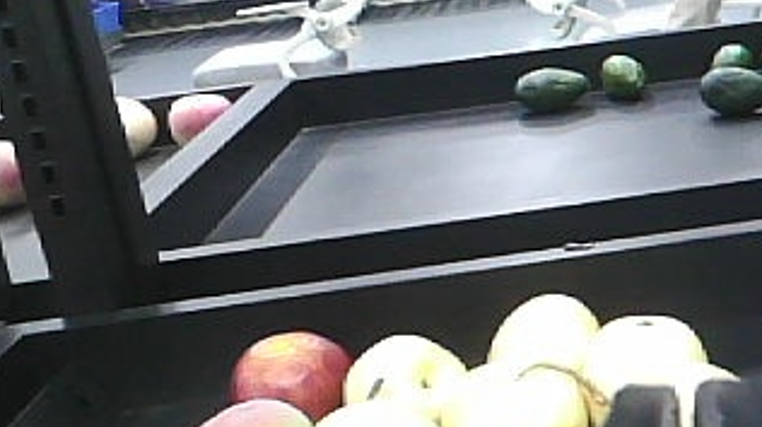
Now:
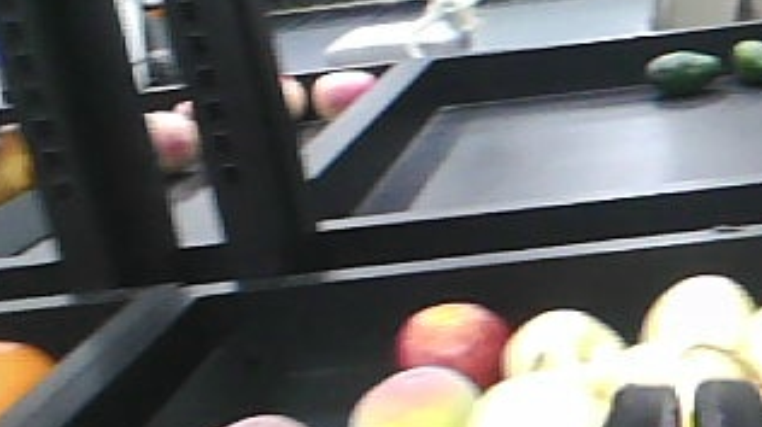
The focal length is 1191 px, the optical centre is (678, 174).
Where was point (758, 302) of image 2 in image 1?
[601, 319]
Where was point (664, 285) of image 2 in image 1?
[511, 306]
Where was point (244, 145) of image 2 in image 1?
[72, 176]
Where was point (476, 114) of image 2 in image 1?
[338, 136]
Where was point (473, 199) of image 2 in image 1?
[328, 223]
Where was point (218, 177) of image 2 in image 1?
[45, 209]
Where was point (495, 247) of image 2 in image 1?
[344, 272]
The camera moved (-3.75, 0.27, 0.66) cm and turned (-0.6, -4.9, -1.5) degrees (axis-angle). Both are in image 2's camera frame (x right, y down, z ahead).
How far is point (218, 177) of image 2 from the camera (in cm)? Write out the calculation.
In image 1: (45, 209)
Lens distortion: small
Corrected for the turn = (45, 209) rotated by (0.6, 4.9, 1.5) degrees = (170, 181)
Shift in x = 170 - 218 = -48 px
Pixels from centre = 170 - 678 = -508 px
Depth = (focal length * move right - pixels from centre * move ahead) / shift = (1191 * (-3.75) - (-508) * 0.66) / (-48) = (-4466.25 - (-335.28)) / (-48) = -4130.97 / (-48) = 86.1 cm
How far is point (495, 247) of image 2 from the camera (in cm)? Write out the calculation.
In image 1: (344, 272)
Lens distortion: small
Corrected for the turn = (344, 272) rotated by (0.6, 4.9, 1.5) degrees = (450, 250)
Shift in x = 450 - 495 = -45 px
Pixels from centre = 450 - 678 = -228 px
Depth = (focal length * move right - pixels from centre * move ahead) / shift = (1191 * (-3.75) - (-228) * 0.66) / (-45) = (-4466.25 - (-150.48)) / (-45) = -4315.77 / (-45) = 95.9 cm
